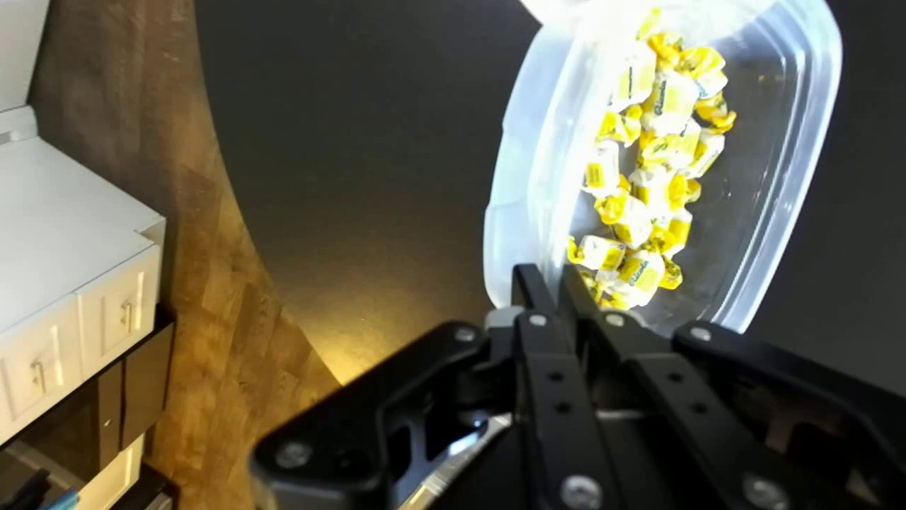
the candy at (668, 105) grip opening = 19 millimetres
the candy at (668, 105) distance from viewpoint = 208 millimetres
